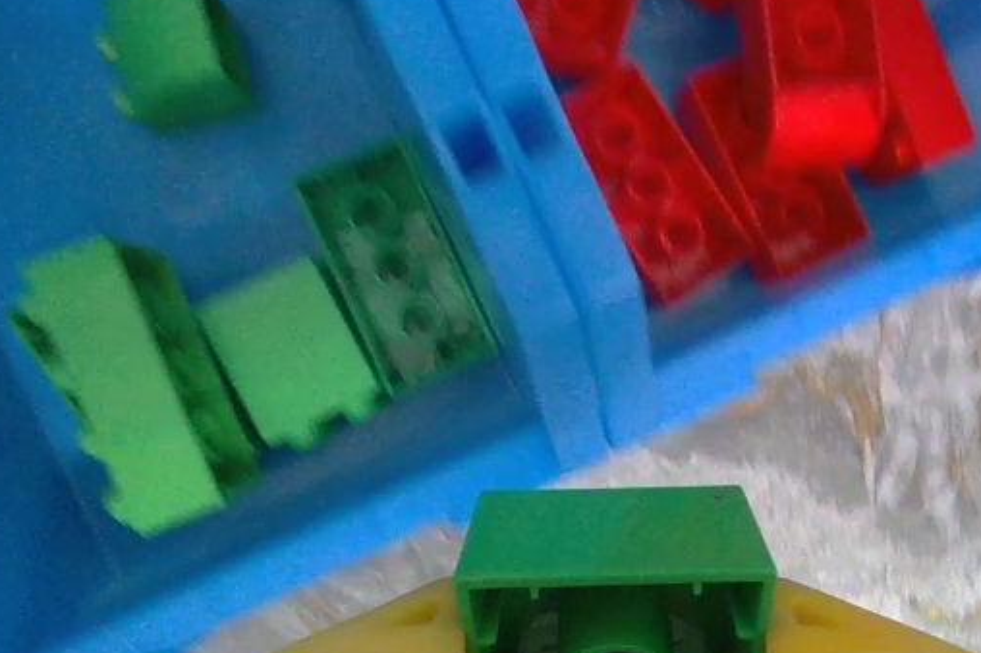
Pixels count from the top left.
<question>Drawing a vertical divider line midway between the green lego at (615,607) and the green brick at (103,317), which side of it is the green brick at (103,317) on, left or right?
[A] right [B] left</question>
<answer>[B]</answer>
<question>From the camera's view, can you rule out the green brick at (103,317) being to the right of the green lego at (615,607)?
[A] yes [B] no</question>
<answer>[A]</answer>
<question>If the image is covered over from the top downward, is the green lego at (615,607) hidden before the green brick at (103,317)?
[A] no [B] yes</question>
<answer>[A]</answer>
